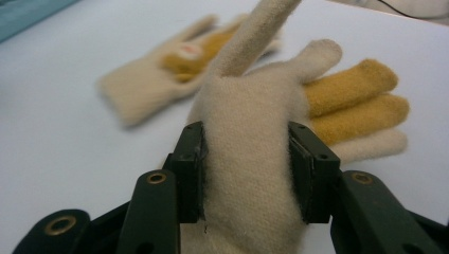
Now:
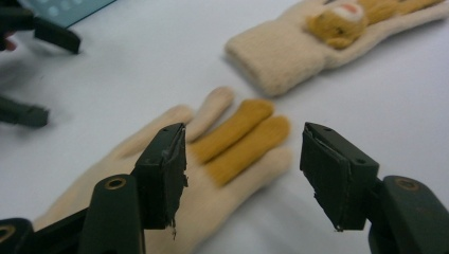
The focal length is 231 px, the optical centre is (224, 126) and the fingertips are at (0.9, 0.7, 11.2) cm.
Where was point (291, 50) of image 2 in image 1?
[145, 86]
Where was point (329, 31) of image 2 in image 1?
[175, 68]
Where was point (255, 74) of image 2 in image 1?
[117, 108]
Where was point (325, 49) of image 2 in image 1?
[172, 83]
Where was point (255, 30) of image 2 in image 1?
[122, 69]
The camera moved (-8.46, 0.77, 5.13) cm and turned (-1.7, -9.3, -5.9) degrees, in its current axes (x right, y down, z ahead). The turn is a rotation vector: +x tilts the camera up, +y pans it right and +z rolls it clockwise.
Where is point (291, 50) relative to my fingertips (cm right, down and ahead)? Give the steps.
Same point in image 1: (145, 86)
Lens distortion: small
Without the rotation = (145, 86) rotated by (1.7, 9.3, 5.9) degrees = (189, 75)
Shift in x = 189 - 291 = -102 px
Pixels from centre = 189 - 224 = -35 px
Depth = (focal length · move right - pixels from centre · move ahead) / shift = (231 · (-8.46) - (-35) · 5.13) / (-102) = (-1954.26 - (-179.55)) / (-102) = -1774.71 / (-102) = 17.4 cm
Right of the camera = (x - centre x) · depth / focal length = (291 - 224) · 17.4 / 231 = 5.0 cm
Down from the camera = (y - centre y) · depth / focal length = (50 - 126) · 17.4 / 231 = -5.7 cm
Offset = (right, down, depth) - fingertips = (5.0, -5.7, 17.4) - (0.9, 0.7, 11.2) = (4.1, -6.4, 6.2) cm
Would the fingertips close on that exact spot? no
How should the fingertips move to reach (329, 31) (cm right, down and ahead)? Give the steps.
Same point in image 1: (175, 68)
Lens distortion: small
Without the rotation = (175, 68) rotated by (1.7, 9.3, 5.9) degrees = (219, 59)
Shift in x = 219 - 329 = -110 px
Pixels from centre = 219 - 224 = -5 px
Depth = (focal length · move right - pixels from centre · move ahead) / shift = (231 · (-8.46) - (-5) · 5.13) / (-110) = (-1954.26 - (-25.65)) / (-110) = -1928.61 / (-110) = 17.5 cm
Right of the camera ≈ 8.1 cm
Down from the camera ≈ -7.3 cm
Offset = (right, down, depth) - fingertips = (8.1, -7.3, 17.5) - (0.9, 0.7, 11.2) = (7.2, -8.0, 6.3) cm
Would the fingertips close on that exact spot? no
